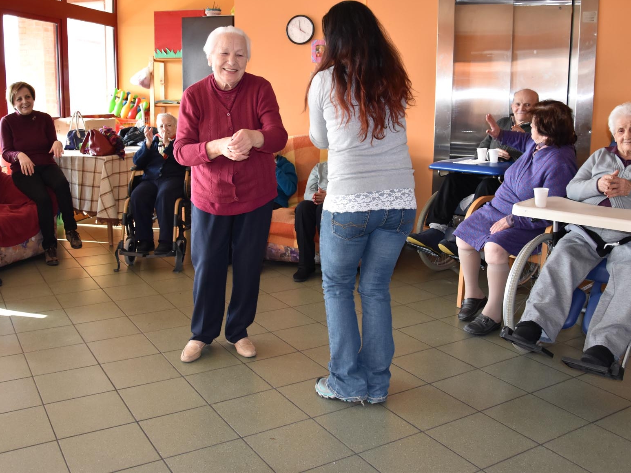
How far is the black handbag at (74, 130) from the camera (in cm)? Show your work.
Endpoints: (78, 110), (68, 149)
Real span ≈ 34.5 cm
Span in the image = √((78 - 68)² + (149 - 110)²) = 40 px
Focal length ≈ 620 px
Depth = focal length · real span / span in the image = 620 · 34.5 / 40 = 534.8 cm
